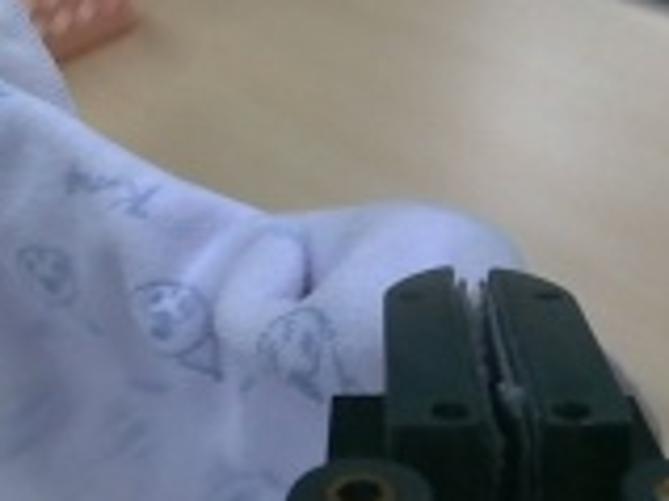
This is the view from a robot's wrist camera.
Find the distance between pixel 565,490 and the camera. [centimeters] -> 7.6 cm
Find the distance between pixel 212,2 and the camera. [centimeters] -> 54.4 cm
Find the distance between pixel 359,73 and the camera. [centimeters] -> 46.9 cm
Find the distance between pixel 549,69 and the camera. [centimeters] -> 45.3 cm
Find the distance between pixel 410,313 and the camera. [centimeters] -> 9.9 cm
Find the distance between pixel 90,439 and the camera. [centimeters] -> 30.1 cm
